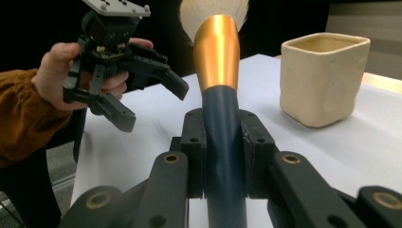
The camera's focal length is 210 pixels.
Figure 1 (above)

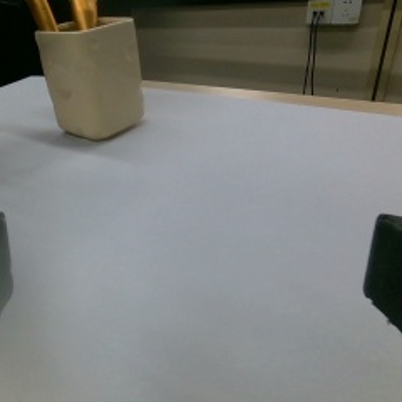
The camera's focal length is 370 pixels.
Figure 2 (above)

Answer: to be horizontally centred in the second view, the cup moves right.
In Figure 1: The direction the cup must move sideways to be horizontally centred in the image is left.
